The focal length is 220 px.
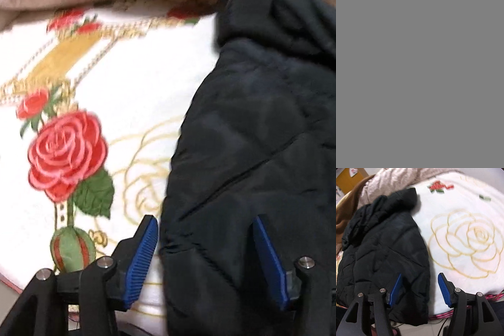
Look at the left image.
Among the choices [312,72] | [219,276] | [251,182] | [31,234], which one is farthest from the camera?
[312,72]

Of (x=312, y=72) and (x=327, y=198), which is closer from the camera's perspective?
(x=327, y=198)

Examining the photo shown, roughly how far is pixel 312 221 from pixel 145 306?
0.128 meters

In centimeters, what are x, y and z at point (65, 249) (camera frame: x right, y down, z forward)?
(-8.7, 6.6, 15.8)

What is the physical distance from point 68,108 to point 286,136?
0.224 metres

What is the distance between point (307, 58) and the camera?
205 millimetres

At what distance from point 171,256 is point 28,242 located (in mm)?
138

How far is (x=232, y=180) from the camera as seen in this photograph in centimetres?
13.2

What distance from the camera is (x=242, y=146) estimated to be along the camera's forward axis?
0.469ft

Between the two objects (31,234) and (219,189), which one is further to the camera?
(31,234)

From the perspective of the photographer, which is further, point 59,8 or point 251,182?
point 59,8

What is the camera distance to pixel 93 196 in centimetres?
17.8

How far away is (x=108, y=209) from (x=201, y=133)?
95mm

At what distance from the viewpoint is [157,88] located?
0.777 ft

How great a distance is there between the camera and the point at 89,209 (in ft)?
0.568

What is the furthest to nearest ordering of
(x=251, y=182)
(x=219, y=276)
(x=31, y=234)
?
(x=31, y=234) → (x=251, y=182) → (x=219, y=276)

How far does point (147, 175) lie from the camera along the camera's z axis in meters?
0.185

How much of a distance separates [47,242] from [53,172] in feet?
0.214

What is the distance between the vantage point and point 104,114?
222mm

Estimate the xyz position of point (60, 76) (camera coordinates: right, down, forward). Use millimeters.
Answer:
(-151, -119, 254)

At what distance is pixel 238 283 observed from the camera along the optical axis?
4.09 inches

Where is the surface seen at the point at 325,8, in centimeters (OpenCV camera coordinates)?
(18.4, -19.8, 16.1)

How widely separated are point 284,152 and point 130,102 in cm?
16.4
